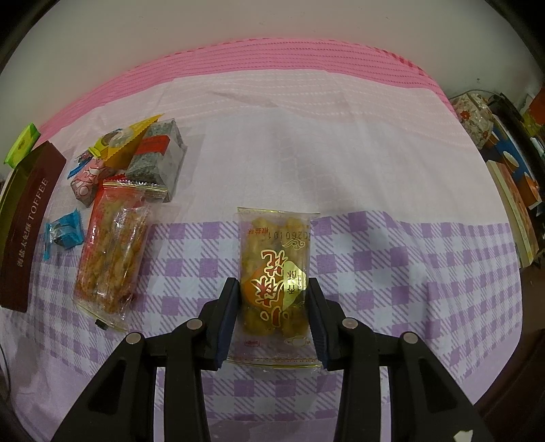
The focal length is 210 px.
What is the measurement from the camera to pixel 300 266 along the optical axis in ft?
0.36

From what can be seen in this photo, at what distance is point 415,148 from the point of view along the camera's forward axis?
17.4 cm

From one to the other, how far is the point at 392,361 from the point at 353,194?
0.391 ft

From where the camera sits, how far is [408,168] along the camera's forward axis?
6.41 inches

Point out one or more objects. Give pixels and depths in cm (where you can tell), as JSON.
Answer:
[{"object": "long orange snack packet", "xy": [112, 248], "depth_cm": 10.4}, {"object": "brown toffee box lid", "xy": [27, 221]}, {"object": "green packet", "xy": [22, 143]}]

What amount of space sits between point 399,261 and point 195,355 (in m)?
0.13

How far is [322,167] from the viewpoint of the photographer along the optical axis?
16.0 centimetres

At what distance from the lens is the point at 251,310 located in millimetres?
105

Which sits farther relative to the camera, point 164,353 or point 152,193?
point 152,193

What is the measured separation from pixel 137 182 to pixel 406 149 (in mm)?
243

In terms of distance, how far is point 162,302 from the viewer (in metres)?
0.12

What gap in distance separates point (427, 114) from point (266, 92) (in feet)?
0.76

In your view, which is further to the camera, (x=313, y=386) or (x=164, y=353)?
(x=313, y=386)

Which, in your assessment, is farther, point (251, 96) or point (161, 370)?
point (251, 96)

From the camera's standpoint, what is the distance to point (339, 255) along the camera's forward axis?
0.439ft

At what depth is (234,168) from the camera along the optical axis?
0.16m

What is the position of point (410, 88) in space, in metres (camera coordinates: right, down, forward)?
(0.230, -0.239, 0.229)

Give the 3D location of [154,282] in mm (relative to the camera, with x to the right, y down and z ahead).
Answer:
(-81, 35, 127)
